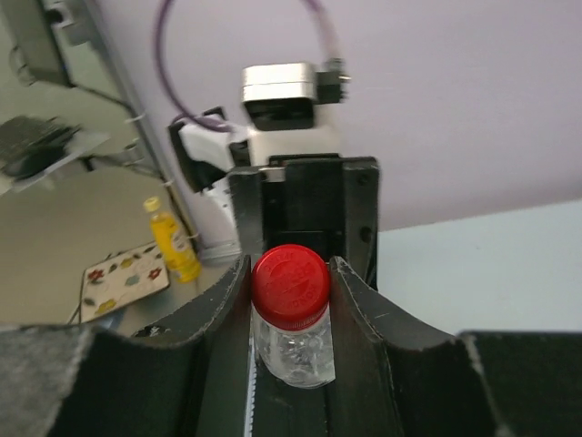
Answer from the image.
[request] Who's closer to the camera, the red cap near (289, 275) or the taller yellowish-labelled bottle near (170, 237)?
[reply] the red cap
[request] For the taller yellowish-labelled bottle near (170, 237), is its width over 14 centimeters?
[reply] no
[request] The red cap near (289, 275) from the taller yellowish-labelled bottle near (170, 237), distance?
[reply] roughly 69.7 centimeters
